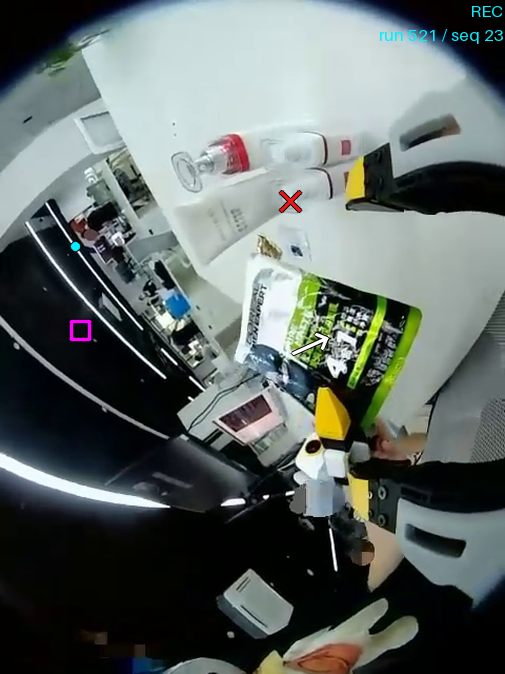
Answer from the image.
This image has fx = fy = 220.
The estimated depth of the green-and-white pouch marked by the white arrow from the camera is 15.4 centimeters.
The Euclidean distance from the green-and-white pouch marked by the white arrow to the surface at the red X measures 10.5 centimeters.
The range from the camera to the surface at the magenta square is 312.4 centimeters.
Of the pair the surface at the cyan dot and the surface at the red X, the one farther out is the surface at the cyan dot.
